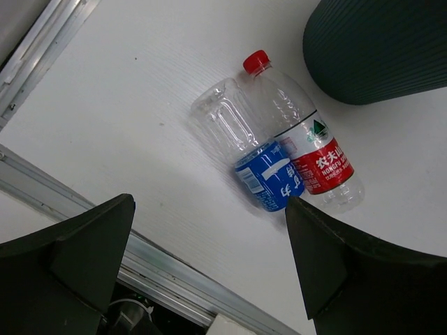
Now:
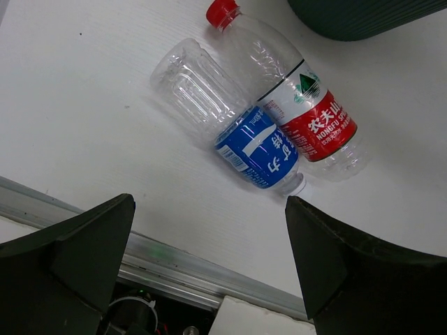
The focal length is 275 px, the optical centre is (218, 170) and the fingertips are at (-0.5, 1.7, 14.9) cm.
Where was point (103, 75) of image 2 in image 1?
[146, 95]
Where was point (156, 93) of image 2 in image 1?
[190, 117]
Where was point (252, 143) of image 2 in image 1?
[269, 170]
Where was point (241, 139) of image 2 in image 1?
[260, 165]
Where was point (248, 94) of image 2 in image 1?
[269, 130]
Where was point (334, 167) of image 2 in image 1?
[332, 201]
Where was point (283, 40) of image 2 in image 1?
[302, 93]
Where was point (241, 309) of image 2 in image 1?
[231, 329]
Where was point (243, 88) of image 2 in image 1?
[265, 124]
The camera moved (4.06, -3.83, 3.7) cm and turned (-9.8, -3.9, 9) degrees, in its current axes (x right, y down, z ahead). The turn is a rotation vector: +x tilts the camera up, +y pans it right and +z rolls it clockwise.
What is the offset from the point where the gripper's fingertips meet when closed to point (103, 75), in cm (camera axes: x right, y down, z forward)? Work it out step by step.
Same point in image 1: (146, 95)
Lens distortion: small
With the camera's turn undone = (146, 95) rotated by (9.8, 3.9, -9) degrees = (147, 55)
Parallax in x = 147 - 103 = 44 px
Pixels from centre = 147 - 218 = -71 px
Depth = (focal length × move right - pixels from centre × move ahead) / parallax = (275 × 4.06 - (-71) × 3.7) / 44 = (1116.5 - (-262.7)) / 44 = 1379.2 / 44 = 31.3 cm
Right of the camera ≈ -13.3 cm
Down from the camera ≈ -10.9 cm
Offset = (right, down, depth) - fingertips = (-13.3, -10.9, 31.3) - (-0.5, 1.7, 14.9) = (-12.8, -12.6, 16.4) cm
Between the fingers? no
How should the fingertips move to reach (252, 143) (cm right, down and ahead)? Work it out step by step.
Same point in image 1: (269, 170)
Lens distortion: small
With the camera's turn undone = (269, 170) rotated by (9.8, 3.9, -9) degrees = (285, 112)
Parallax in x = 285 - 252 = 33 px
Pixels from centre = 285 - 218 = 67 px
Depth = (focal length × move right - pixels from centre × move ahead) / parallax = (275 × 4.06 - 67 × 3.7) / 33 = (1116.5 - 247.9) / 33 = 868.6 / 33 = 26.3 cm
Right of the camera = (x - centre x) × depth / focal length = (252 - 218) × 26.3 / 275 = 3.3 cm
Down from the camera = (y - centre y) × depth / focal length = (143 - 170) × 26.3 / 275 = -2.6 cm
Offset = (right, down, depth) - fingertips = (3.3, -2.6, 26.3) - (-0.5, 1.7, 14.9) = (3.8, -4.3, 11.4) cm
Between the fingers? no
